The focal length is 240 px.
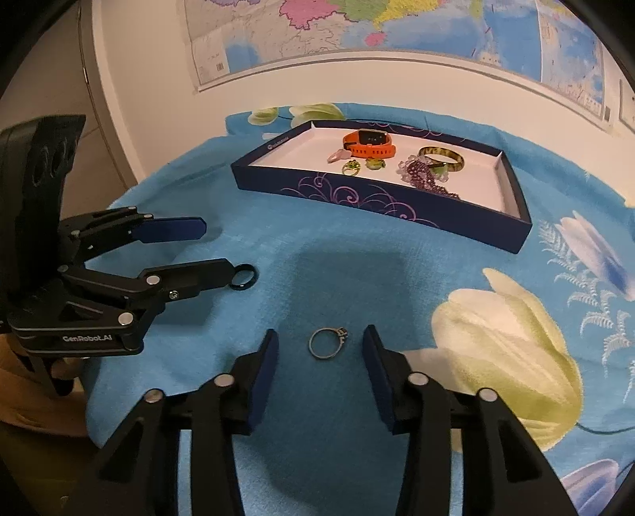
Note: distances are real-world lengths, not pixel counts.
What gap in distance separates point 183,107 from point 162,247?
662mm

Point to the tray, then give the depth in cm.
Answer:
(380, 198), 18.5 cm

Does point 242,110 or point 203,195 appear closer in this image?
point 203,195

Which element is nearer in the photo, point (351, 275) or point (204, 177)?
point (351, 275)

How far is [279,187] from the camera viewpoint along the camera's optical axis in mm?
231

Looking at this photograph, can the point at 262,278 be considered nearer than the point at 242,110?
Yes

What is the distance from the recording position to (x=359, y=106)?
0.353m

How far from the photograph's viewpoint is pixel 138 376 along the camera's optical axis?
0.389ft

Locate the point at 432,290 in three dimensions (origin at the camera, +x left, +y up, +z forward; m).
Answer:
(-0.071, -0.010, 0.140)

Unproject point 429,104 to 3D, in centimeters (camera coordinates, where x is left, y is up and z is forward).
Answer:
(-18.2, 28.0, 29.9)

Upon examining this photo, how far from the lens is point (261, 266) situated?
0.172 meters

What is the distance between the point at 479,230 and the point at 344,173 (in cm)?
15.7

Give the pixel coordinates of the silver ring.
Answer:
(328,343)

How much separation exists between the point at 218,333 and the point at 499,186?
1.043 ft

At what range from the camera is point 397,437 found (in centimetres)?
8.9

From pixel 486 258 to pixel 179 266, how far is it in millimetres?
201

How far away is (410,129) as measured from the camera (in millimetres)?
278

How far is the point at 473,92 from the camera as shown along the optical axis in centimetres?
24.2

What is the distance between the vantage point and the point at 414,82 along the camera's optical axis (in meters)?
0.283
